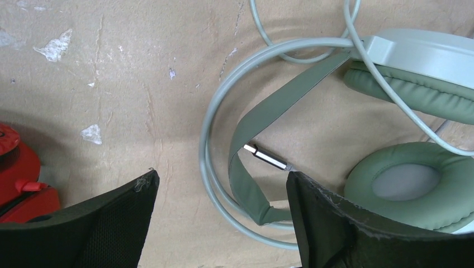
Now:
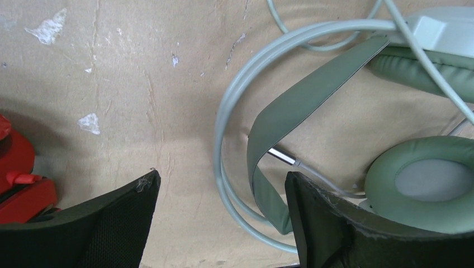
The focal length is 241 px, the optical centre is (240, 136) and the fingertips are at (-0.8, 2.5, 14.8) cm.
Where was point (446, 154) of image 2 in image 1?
[419, 159]
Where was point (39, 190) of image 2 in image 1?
[45, 197]
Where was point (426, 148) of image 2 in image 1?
[403, 153]
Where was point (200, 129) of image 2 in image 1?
[197, 138]
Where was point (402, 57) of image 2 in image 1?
[362, 71]
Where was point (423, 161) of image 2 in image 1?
[401, 165]
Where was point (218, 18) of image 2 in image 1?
[211, 35]
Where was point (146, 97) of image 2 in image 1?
[145, 108]
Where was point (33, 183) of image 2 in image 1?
[39, 191]
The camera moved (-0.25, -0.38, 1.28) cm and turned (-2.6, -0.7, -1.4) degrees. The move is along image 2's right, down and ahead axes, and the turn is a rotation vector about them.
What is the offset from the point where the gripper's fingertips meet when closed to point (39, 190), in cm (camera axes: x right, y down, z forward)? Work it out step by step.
Same point in image 1: (45, 197)
Lens distortion: small
Without the rotation = (45, 197) rotated by (2.6, 0.7, 1.4) degrees = (50, 180)
Parallax in x = 50 - 39 = 11 px
Pixels from centre = 50 - 240 = -190 px
Depth = (focal length · move right - pixels from centre · move ahead) / parallax = (241 · (-0.25) - (-190) · 1.28) / 11 = (-60.25 - (-243.2)) / 11 = 182.95 / 11 = 16.6 cm
Right of the camera ≈ -14.0 cm
Down from the camera ≈ 3.8 cm
From the fingertips = (right, down, depth) - fingertips = (-14.0, 3.8, 16.6) - (-0.8, 2.5, 14.8) = (-13.2, 1.3, 1.8) cm
Between the fingers? no
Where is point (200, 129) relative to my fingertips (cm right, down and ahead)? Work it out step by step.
Same point in image 1: (197, 138)
Lens distortion: small
Without the rotation = (197, 138) rotated by (2.6, 0.7, 1.4) degrees = (200, 126)
Parallax in y = 126 - 129 = -3 px, too small to triangulate
Estimated depth ≈ 20.6 cm
Right of the camera = (x - centre x) · depth / focal length = (200 - 240) · 20.6 / 241 = -3.4 cm
Down from the camera = (y - centre y) · depth / focal length = (129 - 136) · 20.6 / 241 = -0.6 cm
From the fingertips = (right, down, depth) - fingertips = (-3.4, -0.6, 20.6) - (-0.8, 2.5, 14.8) = (-2.6, -3.1, 5.8) cm
Between the fingers? no
